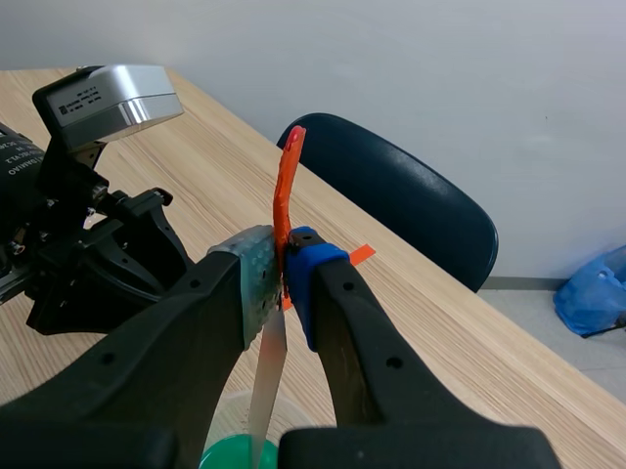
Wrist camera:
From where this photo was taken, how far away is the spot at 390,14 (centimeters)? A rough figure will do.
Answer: Around 85cm
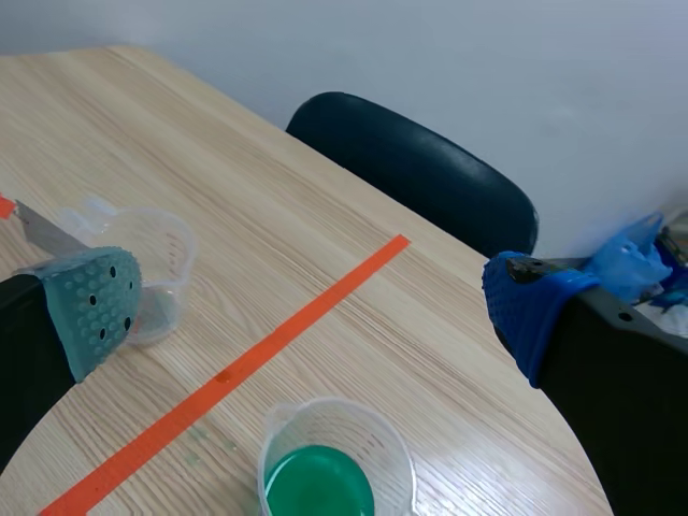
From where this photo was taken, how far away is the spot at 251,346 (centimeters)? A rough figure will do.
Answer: Around 39cm
